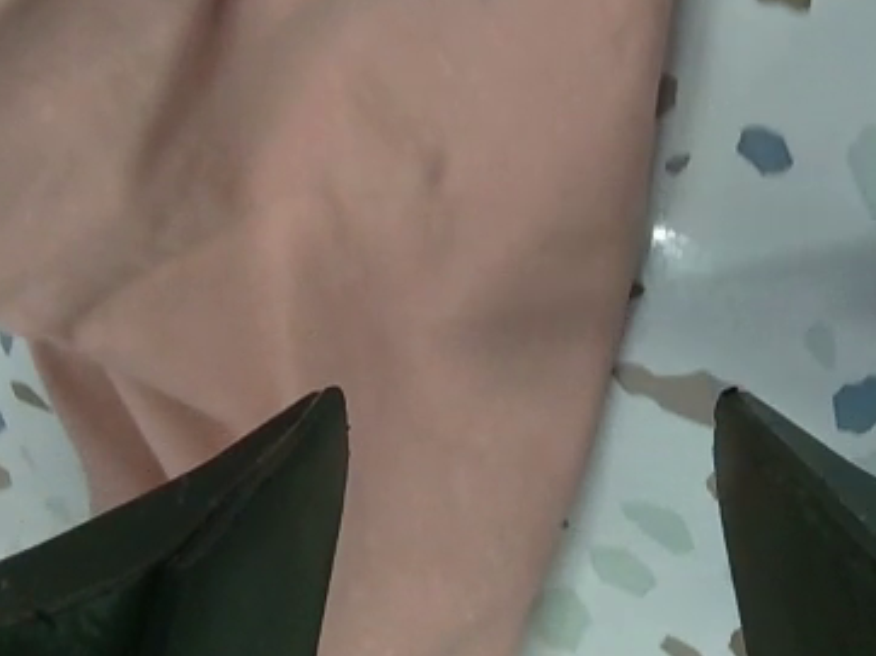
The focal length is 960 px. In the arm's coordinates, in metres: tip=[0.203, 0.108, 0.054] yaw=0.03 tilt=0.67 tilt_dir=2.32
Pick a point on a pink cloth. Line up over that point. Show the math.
Pink cloth: pixel (231, 78)
Where the gripper would land: (626, 317)
Gap right in the picture ≈ -0.079 m
Gap up in the picture ≈ 0.041 m
Picture right, in the arm's axes = (cos(yaw), sin(yaw)) = (cos(0.03), sin(0.03)) = (1.000, 0.030)
Picture up, in the arm's axes = (-sin(yaw), cos(yaw)) = (-0.030, 1.000)
Move = gap right × picture right + gap up × picture up = -0.079 × (1.000, 0.030) + 0.041 × (-0.030, 1.000) = (-0.080, 0.039) m
Target = tip + move = (0.203, 0.108) + (-0.080, 0.039) = (0.123, 0.147) m
Length of the move = √((-0.080)² + 0.039²) = 0.089 m
Lined up to begin with (within 0.02 m)? 0.089 ≥ 0.02, so no
